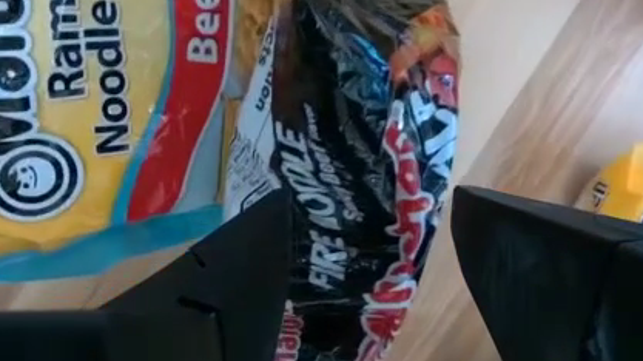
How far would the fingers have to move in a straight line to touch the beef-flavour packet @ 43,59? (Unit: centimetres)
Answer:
My estimate: 8.5 centimetres.
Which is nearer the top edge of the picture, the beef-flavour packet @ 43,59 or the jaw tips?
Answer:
The beef-flavour packet @ 43,59 is nearer the top of the picture than the jaw tips.
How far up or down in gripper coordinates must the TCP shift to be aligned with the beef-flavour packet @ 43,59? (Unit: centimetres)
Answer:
Move 3.0 centimetres up.
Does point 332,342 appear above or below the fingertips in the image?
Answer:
In the image, point 332,342 is below the fingertips.
